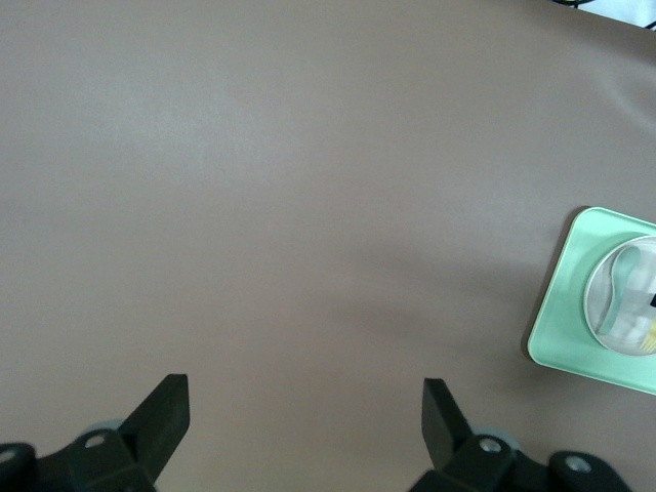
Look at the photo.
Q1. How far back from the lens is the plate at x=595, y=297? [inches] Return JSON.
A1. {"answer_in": 24.7}

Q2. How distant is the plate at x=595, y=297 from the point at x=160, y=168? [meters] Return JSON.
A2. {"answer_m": 0.700}

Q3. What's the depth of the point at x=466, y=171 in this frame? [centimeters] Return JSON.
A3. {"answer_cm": 60.5}

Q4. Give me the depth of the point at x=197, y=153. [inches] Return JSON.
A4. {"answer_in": 22.8}

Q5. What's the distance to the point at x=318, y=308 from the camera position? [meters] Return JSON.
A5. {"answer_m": 0.621}

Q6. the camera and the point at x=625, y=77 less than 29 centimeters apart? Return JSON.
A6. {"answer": false}

